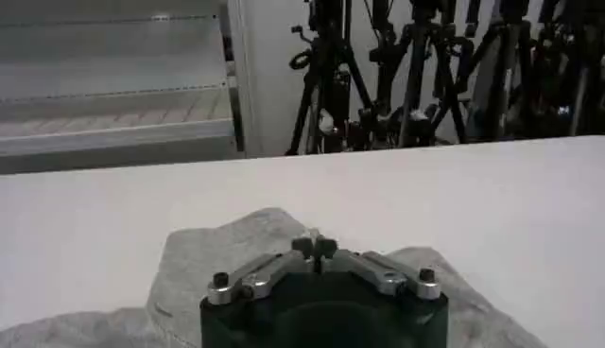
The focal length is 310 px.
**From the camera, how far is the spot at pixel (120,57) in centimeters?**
91.7 centimeters

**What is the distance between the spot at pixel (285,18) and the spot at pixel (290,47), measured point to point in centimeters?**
9.9 centimeters

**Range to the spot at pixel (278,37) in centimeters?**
113.8 centimeters

